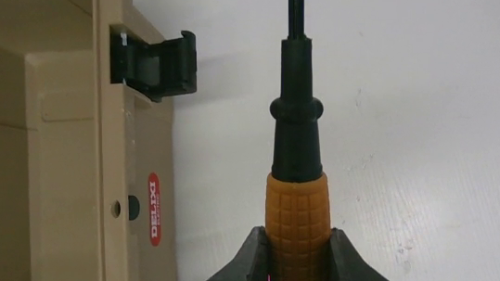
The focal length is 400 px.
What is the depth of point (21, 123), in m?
0.498
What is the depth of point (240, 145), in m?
0.489
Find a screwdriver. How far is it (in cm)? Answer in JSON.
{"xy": [297, 187], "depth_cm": 12.3}
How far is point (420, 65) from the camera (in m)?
0.470
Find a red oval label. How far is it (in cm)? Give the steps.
Location: (155, 214)
Edges: (153, 172), (156, 246)
Apparent size = √((156 - 153)² + (246 - 172)²) = 74 px
Actual size ≈ 7.9 cm
Distance from the camera = focal length · actual size / apparent size = 400 · 7.9 / 74 = 42.7 cm
